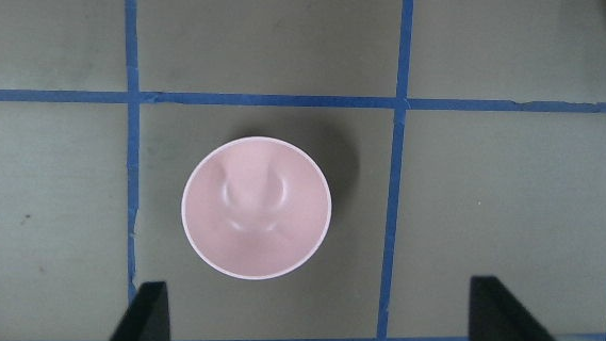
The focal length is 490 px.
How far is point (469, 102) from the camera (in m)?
0.43
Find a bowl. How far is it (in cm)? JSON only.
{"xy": [256, 208], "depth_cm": 43.8}
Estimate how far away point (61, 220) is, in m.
0.43
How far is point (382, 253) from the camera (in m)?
0.45
